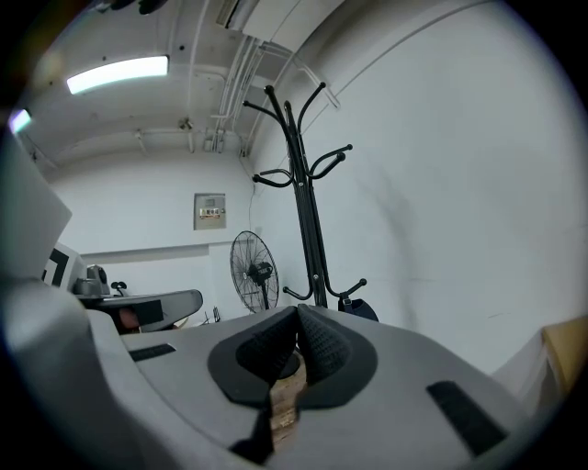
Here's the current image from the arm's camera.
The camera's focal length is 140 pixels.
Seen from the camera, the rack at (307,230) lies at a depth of 0.39 m.
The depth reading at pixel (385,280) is 0.61 m.
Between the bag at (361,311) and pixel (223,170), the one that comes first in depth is the bag at (361,311).
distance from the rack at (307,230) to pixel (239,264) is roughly 1.19 m
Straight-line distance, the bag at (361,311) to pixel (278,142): 1.86 m.
